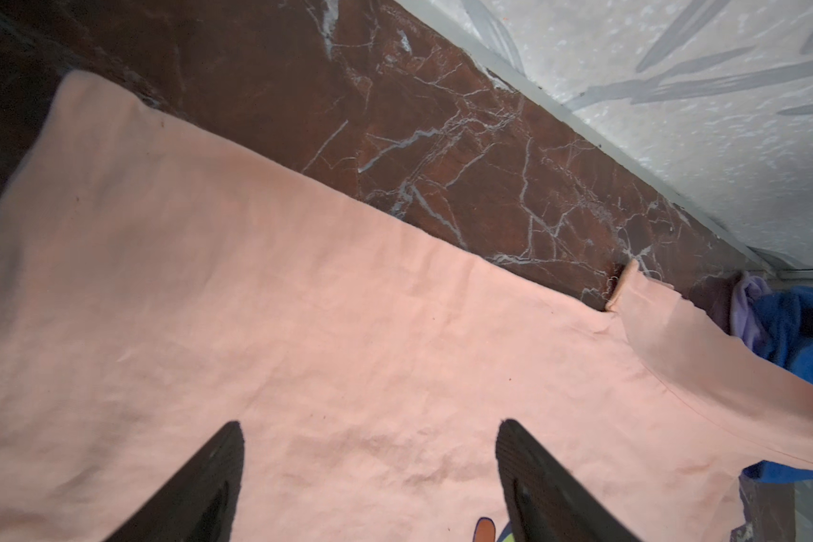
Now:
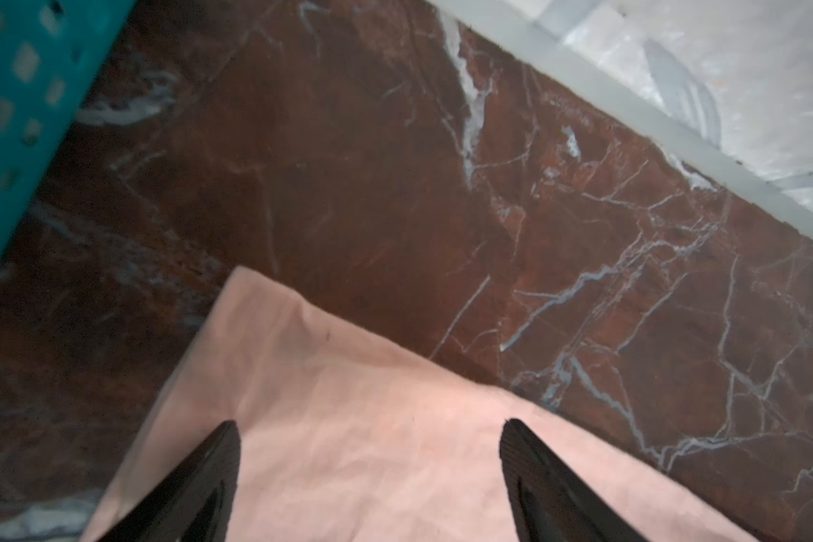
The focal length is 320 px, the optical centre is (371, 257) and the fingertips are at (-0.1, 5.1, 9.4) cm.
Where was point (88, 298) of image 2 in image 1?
[34, 82]
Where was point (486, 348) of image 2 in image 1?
[347, 169]
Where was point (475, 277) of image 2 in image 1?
[337, 119]
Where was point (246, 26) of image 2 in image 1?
out of view
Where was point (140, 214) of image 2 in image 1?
[74, 31]
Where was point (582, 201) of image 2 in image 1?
[415, 82]
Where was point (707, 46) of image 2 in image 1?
out of view
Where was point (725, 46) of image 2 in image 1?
out of view
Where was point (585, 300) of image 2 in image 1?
[420, 148]
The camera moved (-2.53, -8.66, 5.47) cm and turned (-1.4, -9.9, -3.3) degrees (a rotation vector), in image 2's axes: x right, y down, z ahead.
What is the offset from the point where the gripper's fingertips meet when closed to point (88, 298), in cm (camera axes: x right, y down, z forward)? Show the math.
In image 1: (34, 82)
Lens distortion: small, but non-square pixels can throw off triangulation
Depth ≈ 9.2 cm
Right of the camera = (x - centre x) × depth / focal length = (88 - 371) × 9.2 / 320 = -8.1 cm
Down from the camera = (y - centre y) × depth / focal length = (298 - 257) × 9.2 / 320 = 1.2 cm
Offset = (right, down, depth) - fingertips = (-8.1, 1.2, 9.2) - (-0.1, 5.1, 9.4) = (-8.0, -3.9, -0.2) cm
Between the fingers? no
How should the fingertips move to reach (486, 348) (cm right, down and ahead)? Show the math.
In image 1: (347, 169)
Lens distortion: small
Without the rotation = (347, 169) rotated by (1.4, 9.9, 3.3) degrees = (408, 161)
Parallax in y = 161 - 348 = -187 px
Pixels from centre = 161 - 257 = -96 px
Depth = (focal length × move down - pixels from centre × move ahead) / parallax = (320 × (-8.66) - (-96) × 5.47) / (-187) = (-2771.2 - (-525.12)) / (-187) = -2246.08 / (-187) = 12.0 cm
Right of the camera ≈ 4.3 cm
Down from the camera ≈ 3.2 cm
Offset = (right, down, depth) - fingertips = (4.3, 3.2, 12.0) - (-0.1, 5.1, 9.4) = (4.4, -1.9, 2.6) cm
Between the fingers? no
